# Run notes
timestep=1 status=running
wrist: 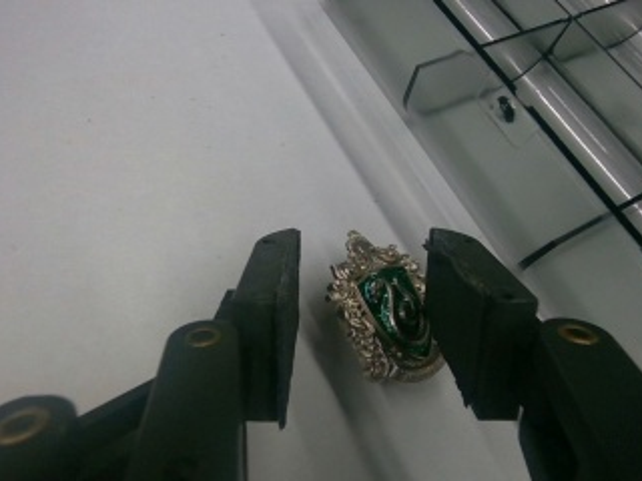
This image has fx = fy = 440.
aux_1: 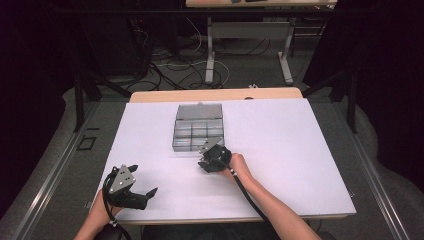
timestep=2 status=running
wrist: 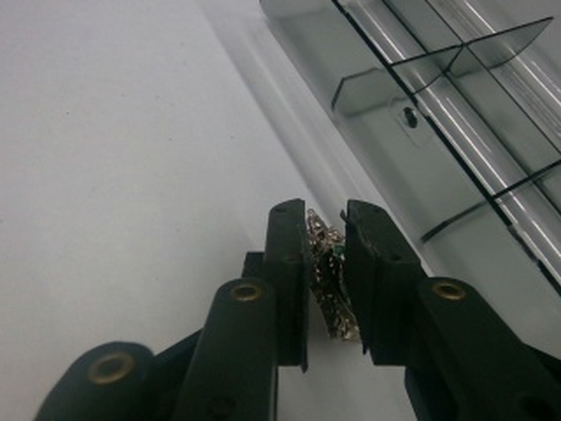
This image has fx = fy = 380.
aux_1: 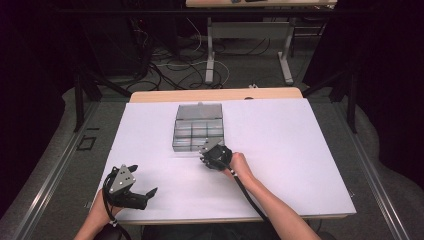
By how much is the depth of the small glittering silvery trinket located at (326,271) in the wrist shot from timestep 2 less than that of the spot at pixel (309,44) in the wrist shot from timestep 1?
2.2 in
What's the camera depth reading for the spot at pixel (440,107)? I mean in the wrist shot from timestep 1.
Approximately 5.5 in
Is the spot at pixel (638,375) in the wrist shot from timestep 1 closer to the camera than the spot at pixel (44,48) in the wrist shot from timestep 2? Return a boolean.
True
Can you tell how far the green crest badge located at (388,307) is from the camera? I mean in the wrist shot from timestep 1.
Approximately 3.6 in
